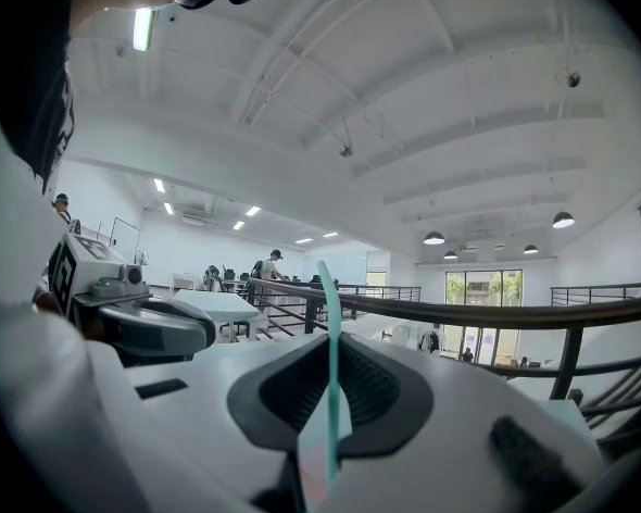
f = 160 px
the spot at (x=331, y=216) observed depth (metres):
3.7
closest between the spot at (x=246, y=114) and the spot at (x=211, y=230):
spot at (x=246, y=114)
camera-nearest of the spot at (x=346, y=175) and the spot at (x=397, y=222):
spot at (x=346, y=175)
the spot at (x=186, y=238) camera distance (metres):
6.1
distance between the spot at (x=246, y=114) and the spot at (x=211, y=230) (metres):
6.1
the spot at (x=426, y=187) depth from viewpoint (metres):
3.8
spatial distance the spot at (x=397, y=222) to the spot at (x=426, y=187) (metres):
1.9
